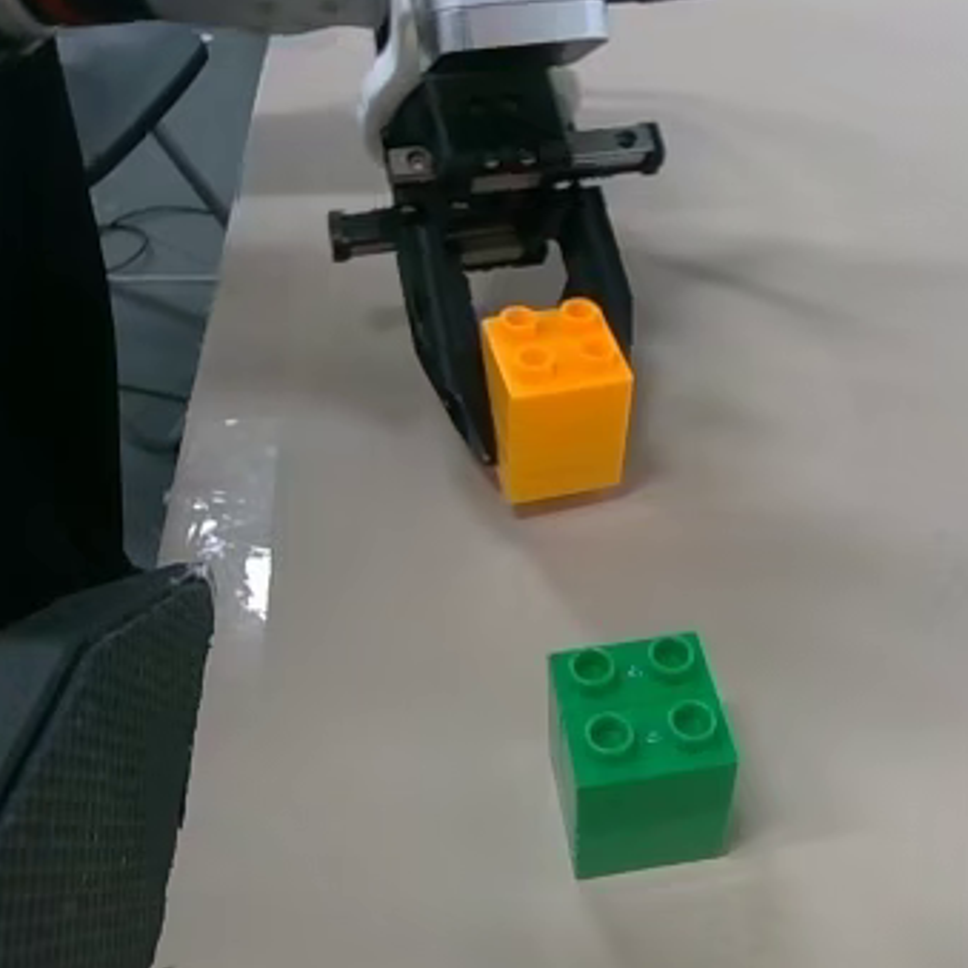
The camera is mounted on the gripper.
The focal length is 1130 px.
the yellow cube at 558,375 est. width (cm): 3.4
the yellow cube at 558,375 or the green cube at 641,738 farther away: yellow cube
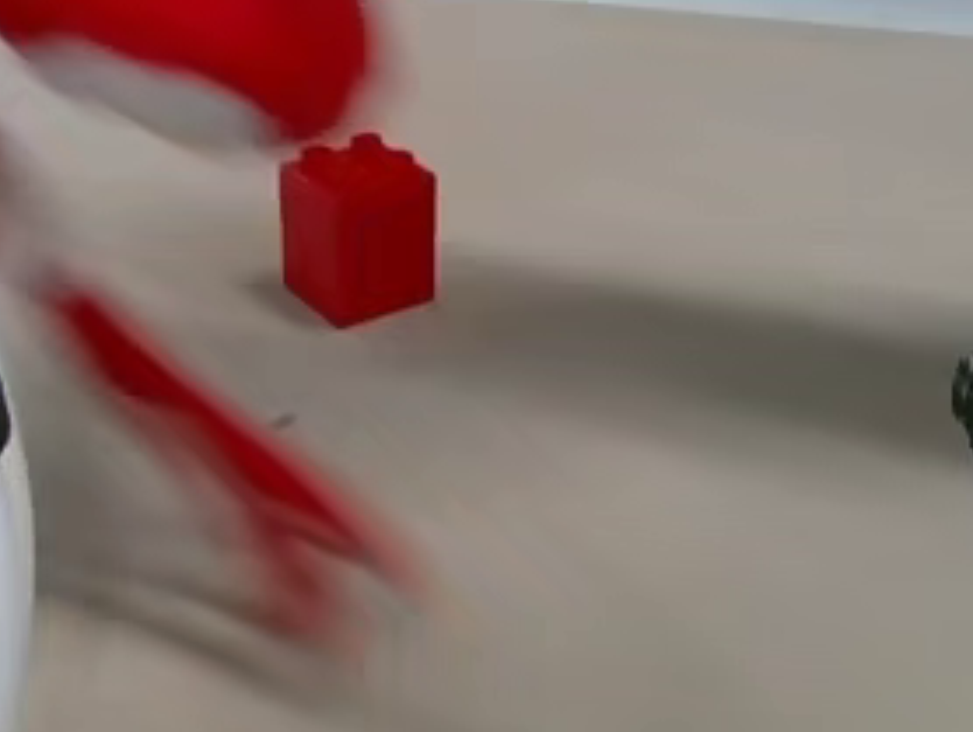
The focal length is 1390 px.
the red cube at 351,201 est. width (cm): 4.0
